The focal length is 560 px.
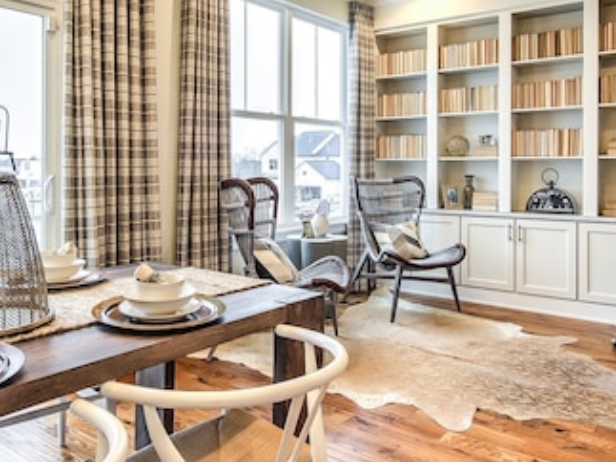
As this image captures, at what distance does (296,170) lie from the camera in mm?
4801

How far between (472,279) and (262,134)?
2203mm

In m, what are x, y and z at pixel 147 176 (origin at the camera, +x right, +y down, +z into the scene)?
(-0.97, -0.34, 3.30)

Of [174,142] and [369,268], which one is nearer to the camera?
[174,142]

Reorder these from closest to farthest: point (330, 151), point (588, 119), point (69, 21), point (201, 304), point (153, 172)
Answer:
point (201, 304) < point (69, 21) < point (153, 172) < point (588, 119) < point (330, 151)

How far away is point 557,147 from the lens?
15.0 feet

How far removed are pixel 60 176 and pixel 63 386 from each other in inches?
83.0

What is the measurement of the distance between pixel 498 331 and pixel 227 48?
9.02ft

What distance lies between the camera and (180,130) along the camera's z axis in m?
3.54

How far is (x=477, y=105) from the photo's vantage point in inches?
195

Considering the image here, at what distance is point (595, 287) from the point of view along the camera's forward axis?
4.35 metres

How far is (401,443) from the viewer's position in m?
2.48

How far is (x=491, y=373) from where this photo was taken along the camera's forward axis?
3271mm

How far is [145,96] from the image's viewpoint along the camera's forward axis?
3246 millimetres

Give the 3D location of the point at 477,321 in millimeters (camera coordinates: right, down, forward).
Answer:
(1263, 655, 4304)

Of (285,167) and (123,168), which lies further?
(285,167)

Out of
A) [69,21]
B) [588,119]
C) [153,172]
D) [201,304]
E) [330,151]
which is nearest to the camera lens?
[201,304]

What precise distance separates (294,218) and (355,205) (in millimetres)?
551

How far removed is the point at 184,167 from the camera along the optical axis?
140 inches

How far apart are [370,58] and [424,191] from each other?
56.0 inches

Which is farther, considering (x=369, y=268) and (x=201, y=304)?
(x=369, y=268)

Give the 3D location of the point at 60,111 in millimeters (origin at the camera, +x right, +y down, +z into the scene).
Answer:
(-1334, -647, 2902)

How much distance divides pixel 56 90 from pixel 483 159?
3.63 m
